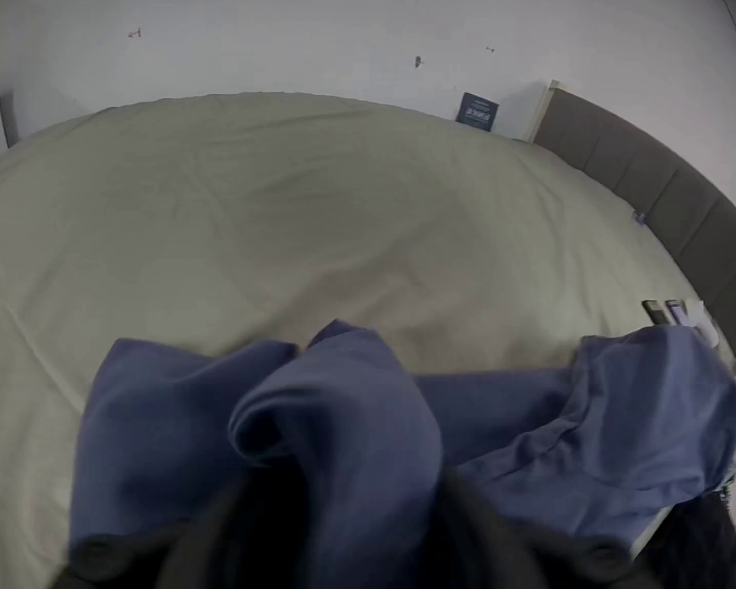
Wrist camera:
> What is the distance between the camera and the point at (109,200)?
18.9 cm
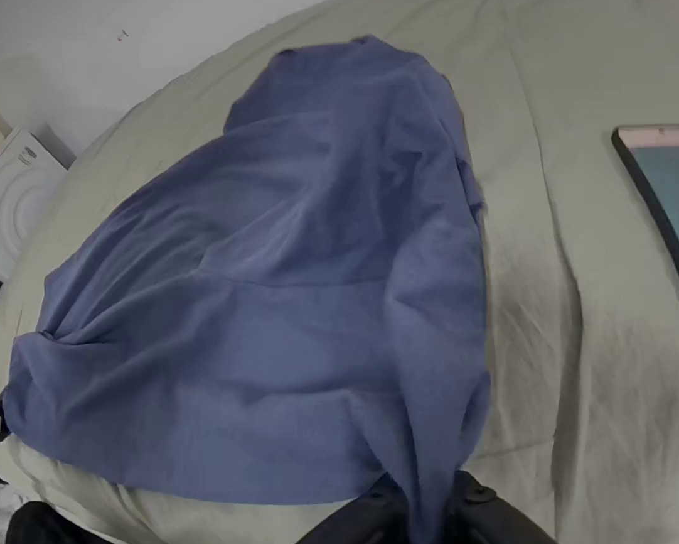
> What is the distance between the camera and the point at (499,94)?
24.5 cm
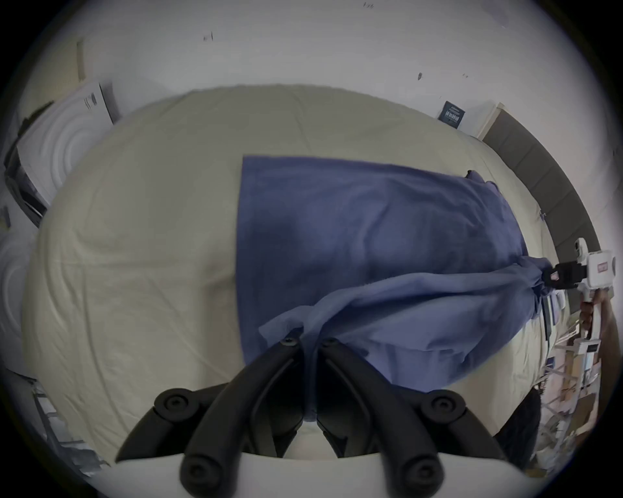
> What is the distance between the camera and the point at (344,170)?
23.8 cm
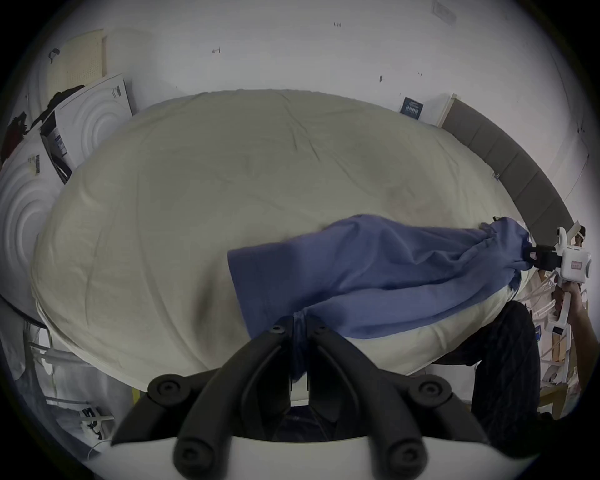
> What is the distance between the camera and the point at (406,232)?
20.4 cm
